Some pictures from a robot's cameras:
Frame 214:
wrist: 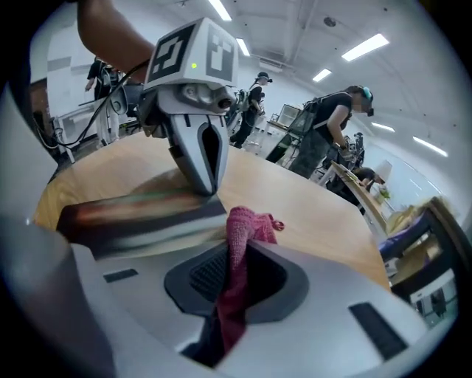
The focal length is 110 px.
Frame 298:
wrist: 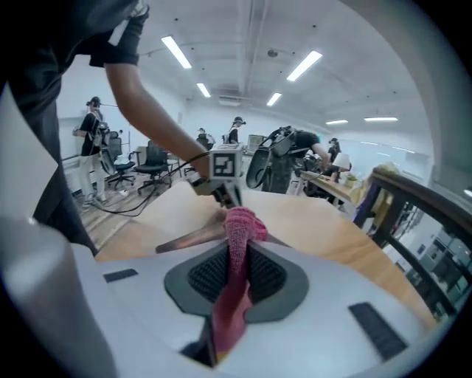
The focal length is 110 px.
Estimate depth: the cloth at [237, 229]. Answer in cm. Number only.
10.1
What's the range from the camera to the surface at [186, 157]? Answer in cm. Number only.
26.3
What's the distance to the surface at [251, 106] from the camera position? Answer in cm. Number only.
478.7
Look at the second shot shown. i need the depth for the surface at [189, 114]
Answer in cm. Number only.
470.6
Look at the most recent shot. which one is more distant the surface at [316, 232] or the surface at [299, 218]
surface at [299, 218]
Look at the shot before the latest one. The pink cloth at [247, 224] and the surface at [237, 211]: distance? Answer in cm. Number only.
1.7
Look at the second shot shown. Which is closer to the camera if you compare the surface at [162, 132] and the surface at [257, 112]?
surface at [162, 132]
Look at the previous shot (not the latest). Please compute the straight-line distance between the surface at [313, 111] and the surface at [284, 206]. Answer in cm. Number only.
89.5
